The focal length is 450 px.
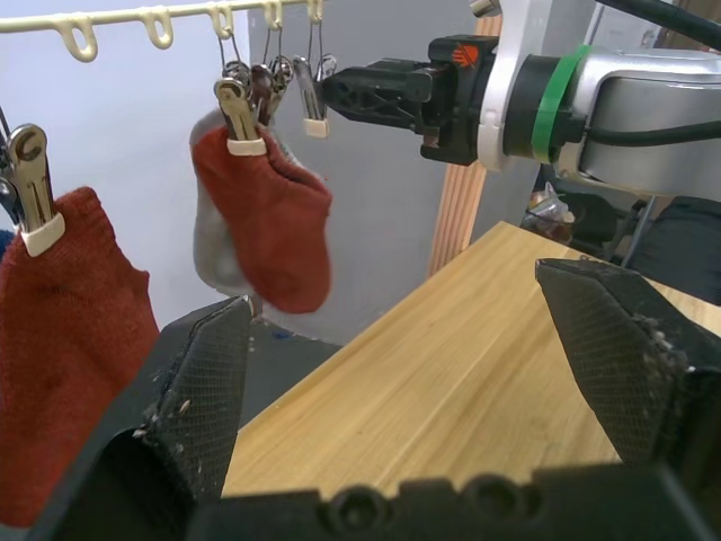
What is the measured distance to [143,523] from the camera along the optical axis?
0.064 m

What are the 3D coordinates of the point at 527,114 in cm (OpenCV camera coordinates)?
(7.8, -7.1, 20.7)

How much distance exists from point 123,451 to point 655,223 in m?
1.126

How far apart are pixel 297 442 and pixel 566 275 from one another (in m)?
0.258

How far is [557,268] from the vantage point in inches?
3.98

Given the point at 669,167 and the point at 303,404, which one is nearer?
the point at 669,167

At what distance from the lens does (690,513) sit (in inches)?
1.84

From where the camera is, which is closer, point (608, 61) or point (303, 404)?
point (608, 61)

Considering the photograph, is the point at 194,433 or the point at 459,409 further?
the point at 459,409

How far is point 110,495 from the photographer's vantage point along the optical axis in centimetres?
6.0

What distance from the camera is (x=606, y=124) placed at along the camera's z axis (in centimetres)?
19.9

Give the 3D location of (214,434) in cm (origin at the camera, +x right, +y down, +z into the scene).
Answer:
(-2.6, 3.0, 7.8)

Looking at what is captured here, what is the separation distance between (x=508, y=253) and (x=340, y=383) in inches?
11.40

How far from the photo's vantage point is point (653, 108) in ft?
0.613

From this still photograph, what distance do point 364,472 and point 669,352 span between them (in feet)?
0.869

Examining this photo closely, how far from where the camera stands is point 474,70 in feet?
0.697

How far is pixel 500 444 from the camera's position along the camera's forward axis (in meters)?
0.321
